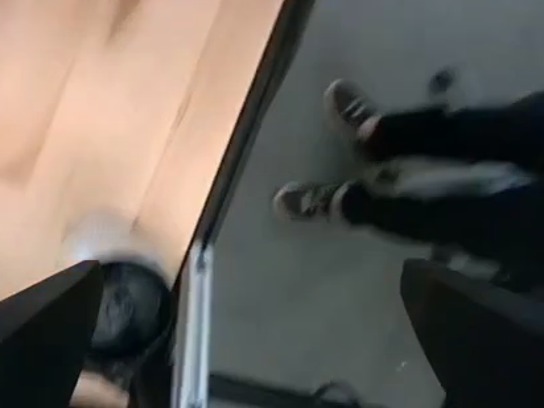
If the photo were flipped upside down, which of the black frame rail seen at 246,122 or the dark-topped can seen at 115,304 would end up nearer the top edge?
The dark-topped can.

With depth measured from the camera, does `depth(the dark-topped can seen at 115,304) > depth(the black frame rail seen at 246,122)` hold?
No.

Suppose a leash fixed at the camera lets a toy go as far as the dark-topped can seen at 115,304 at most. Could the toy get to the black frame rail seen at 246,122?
No.

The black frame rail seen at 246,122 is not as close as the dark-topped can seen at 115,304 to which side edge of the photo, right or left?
Left.

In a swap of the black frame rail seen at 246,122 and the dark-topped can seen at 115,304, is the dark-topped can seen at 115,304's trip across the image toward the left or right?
Right.

